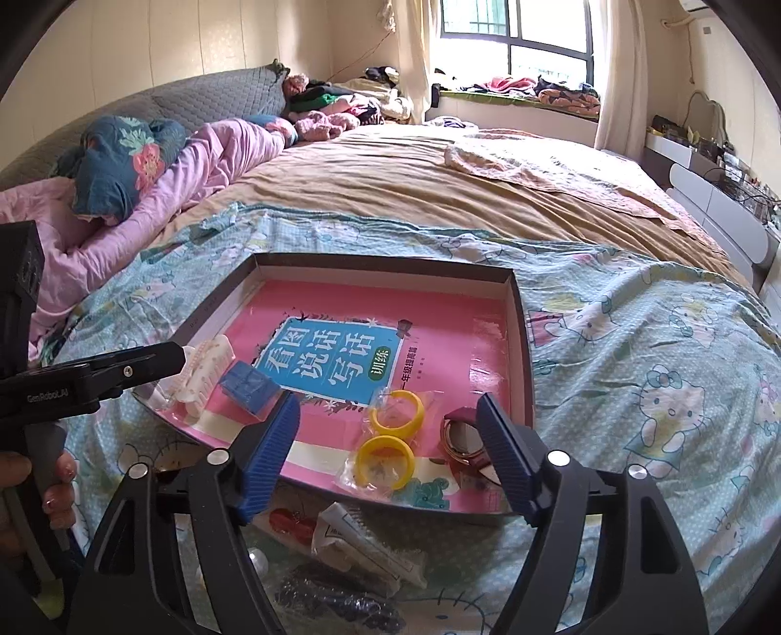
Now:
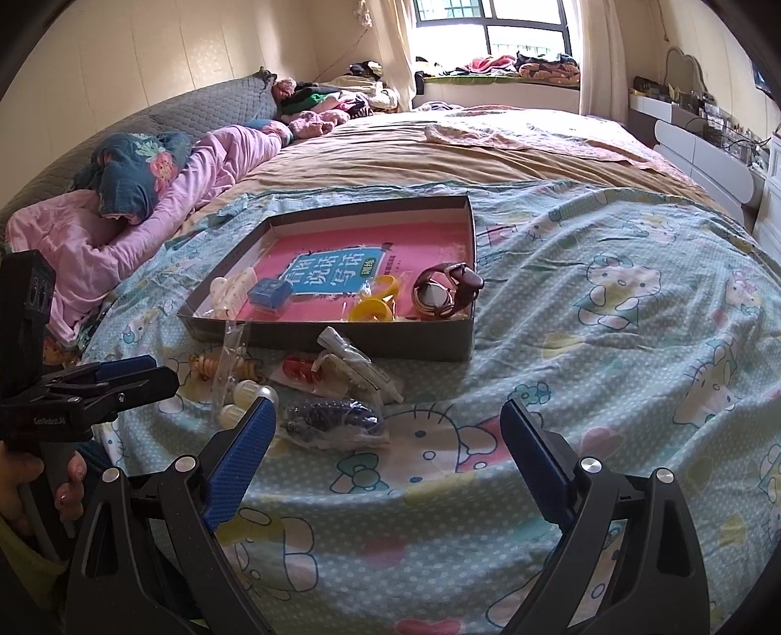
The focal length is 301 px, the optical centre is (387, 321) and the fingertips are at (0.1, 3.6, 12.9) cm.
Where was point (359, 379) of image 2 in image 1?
[375, 568]
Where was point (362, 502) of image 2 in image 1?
out of view
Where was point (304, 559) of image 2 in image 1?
out of view
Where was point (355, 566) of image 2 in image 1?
out of view
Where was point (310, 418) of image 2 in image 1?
[313, 608]
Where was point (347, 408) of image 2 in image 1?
[363, 613]
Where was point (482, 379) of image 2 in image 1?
[517, 552]
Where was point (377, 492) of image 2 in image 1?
out of view
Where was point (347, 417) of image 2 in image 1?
[362, 622]
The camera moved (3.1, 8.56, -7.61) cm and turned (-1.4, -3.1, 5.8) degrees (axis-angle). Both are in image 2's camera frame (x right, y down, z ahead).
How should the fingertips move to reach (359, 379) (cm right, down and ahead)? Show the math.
Same point in image 1: (375, 568)
Lens distortion: too large to triangulate
Depth by eye ≈ 19.4 cm
Right of the camera = (x − centre x) × depth / focal length = (359 − 387) × 19.4 / 301 = -1.8 cm
Down from the camera = (y − centre y) × depth / focal length = (379 − 321) × 19.4 / 301 = 3.7 cm
Offset = (right, down, depth) − fingertips = (-1.8, 3.7, 19.4) − (0.1, 3.6, 12.9) = (-1.9, 0.1, 6.5) cm
Between the fingers? no
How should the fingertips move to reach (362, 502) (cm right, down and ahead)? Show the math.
Same point in image 1: out of view, so can't triangulate
Depth by eye ≈ 13.5 cm
Right of the camera ≈ -1.3 cm
Down from the camera ≈ 9.4 cm
Offset = (right, down, depth) − fingertips = (-1.3, 9.4, 13.5) − (0.1, 3.6, 12.9) = (-1.4, 5.8, 0.6) cm
Between the fingers? no
